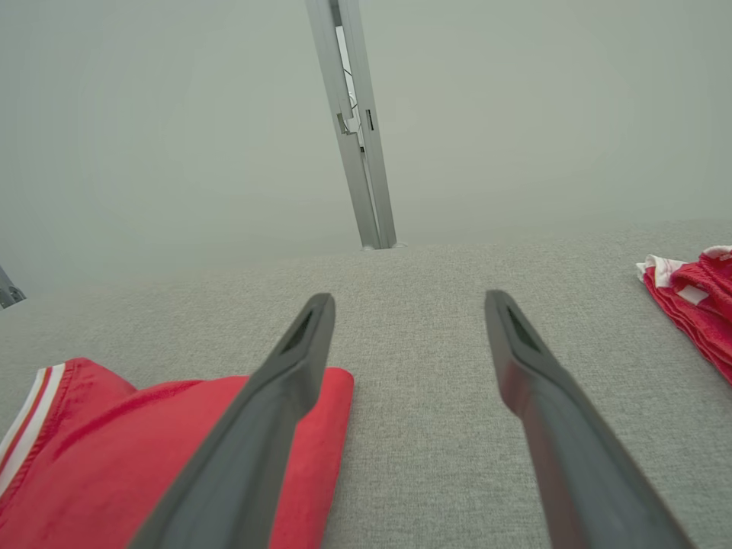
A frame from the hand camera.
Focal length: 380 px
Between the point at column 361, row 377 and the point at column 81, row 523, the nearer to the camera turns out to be the point at column 81, row 523.
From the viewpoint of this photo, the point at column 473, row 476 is 19.6 centimeters away.
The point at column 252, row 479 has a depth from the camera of 6.2 centimeters.
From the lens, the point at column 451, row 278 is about 36.6 centimeters away.
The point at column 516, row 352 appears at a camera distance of 8.1 centimeters.
